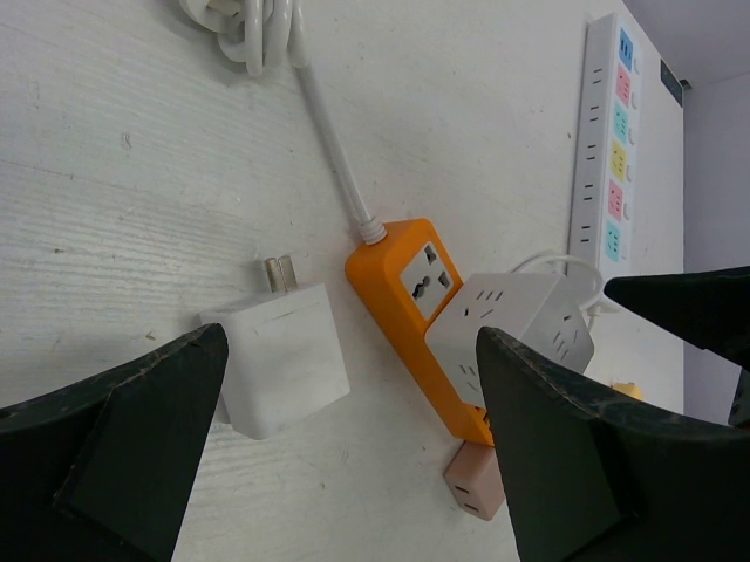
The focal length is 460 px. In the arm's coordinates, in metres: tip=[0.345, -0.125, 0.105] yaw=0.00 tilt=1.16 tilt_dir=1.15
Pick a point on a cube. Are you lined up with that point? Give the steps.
Cube: pixel (502, 305)
Going straight down, the gripper lands at: (260, 336)
Gap right in the image ≈ 0.115 m
Gap up in the image ≈ 0.017 m
Image right, in the arm's axes = (cos(yaw), sin(yaw)) = (cos(0.00), sin(0.00)) = (1.000, 0.000)
Image up, in the arm's axes = (-sin(yaw), cos(yaw)) = (0.000, 1.000)
Move = gap right · image right + gap up · image up = 0.115 · (1.000, 0.000) + 0.017 · (0.000, 1.000) = (0.115, 0.017) m
Target = tip + move = (0.345, -0.125) + (0.115, 0.017) = (0.460, -0.108) m
Length of the move = √(0.115² + 0.017²) = 0.116 m
Lined up (within 0.02 m)? 0.116 ≥ 0.02, so no
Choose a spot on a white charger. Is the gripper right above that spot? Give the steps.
White charger: pixel (287, 357)
Going straight down, the gripper lands at: (260, 336)
Gap right in the image ≈ 0.014 m
Gap up in the image ≈ -0.009 m
Image right, in the arm's axes = (cos(yaw), sin(yaw)) = (cos(0.00), sin(0.00)) = (1.000, 0.000)
Image up, in the arm's axes = (-sin(yaw), cos(yaw)) = (0.000, 1.000)
Move = gap right · image right + gap up · image up = 0.014 · (1.000, 0.000) + (-0.009) · (0.000, 1.000) = (0.014, -0.009) m
Target = tip + move = (0.345, -0.125) + (0.014, -0.009) = (0.359, -0.134) m
Length of the move = √(0.014² + (-0.009)²) = 0.017 m
Lined up (within 0.02 m)? 0.017 < 0.02, so yes
